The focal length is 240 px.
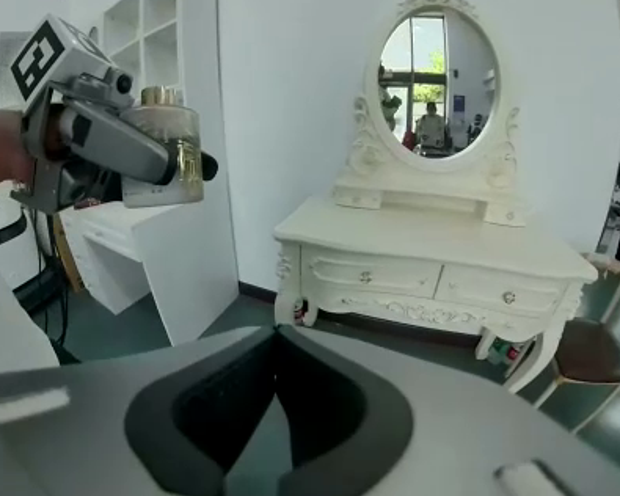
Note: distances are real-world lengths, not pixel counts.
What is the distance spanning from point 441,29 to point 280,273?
3.474 ft

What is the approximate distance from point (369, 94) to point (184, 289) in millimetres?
1159

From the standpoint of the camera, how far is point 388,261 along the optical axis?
2.027 feet

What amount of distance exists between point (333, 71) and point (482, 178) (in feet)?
2.336

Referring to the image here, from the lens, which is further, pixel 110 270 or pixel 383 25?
pixel 110 270

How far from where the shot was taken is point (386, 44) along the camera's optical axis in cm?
68.5

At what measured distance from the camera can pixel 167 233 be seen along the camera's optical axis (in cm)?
87.6

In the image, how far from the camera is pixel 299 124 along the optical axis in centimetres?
93.1

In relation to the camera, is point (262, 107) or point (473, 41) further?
point (262, 107)

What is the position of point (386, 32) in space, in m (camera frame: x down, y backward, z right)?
(-0.754, -0.636, 0.300)

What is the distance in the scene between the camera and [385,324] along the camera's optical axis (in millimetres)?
1212

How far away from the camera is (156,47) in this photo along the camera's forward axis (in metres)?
0.746

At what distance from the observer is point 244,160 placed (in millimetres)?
1097

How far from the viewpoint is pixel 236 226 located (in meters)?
1.297

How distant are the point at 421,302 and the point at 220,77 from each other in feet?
4.105

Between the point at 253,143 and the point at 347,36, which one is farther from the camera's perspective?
the point at 253,143

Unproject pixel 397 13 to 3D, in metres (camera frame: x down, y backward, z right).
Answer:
(-0.808, -0.588, 0.341)
